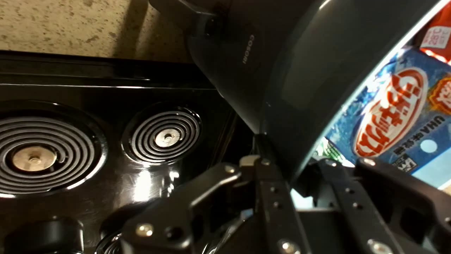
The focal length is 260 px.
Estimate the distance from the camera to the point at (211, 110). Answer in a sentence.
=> In this image, the depth of the point at (211, 110) is roughly 0.581 metres.
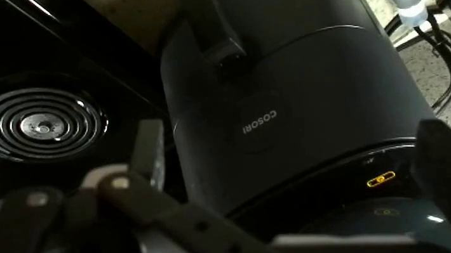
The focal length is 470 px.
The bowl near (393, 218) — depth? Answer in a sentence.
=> The range from the camera to the bowl near (393, 218) is 0.370 metres.
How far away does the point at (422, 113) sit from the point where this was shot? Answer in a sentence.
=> The distance from the camera to the point at (422, 113) is 0.411 metres.
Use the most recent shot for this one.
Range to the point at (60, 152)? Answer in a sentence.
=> The point at (60, 152) has a depth from the camera of 0.655 metres.
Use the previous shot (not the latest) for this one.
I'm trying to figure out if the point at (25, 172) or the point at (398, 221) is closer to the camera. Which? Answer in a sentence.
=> Weighing the point at (25, 172) against the point at (398, 221) for camera distance, the nearer is the point at (398, 221).
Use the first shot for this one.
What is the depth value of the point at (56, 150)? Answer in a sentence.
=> The point at (56, 150) lies at roughly 0.473 metres from the camera.
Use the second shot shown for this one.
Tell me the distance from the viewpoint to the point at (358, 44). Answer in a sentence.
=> The range from the camera to the point at (358, 44) is 0.437 metres.
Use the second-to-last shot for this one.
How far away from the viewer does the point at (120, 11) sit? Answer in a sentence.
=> The z-distance from the camera to the point at (120, 11) is 0.425 metres.
